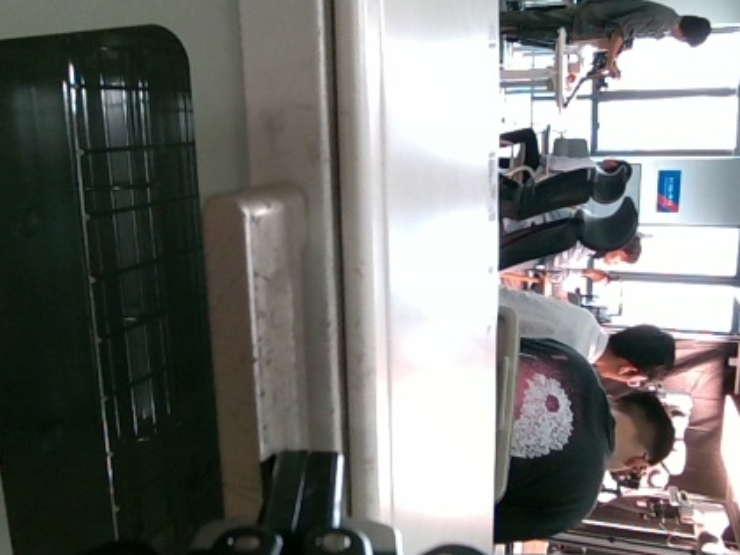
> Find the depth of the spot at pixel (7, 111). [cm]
Approx. 19.5 cm.
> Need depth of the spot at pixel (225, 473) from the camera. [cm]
Approx. 15.7 cm.
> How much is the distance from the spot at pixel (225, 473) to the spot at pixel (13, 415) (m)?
Approx. 0.108 m.
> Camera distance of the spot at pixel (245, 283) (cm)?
Approx. 14.5 cm.
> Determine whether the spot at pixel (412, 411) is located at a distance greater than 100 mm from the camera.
Yes.
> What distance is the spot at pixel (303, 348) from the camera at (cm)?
Approx. 16.7 cm.
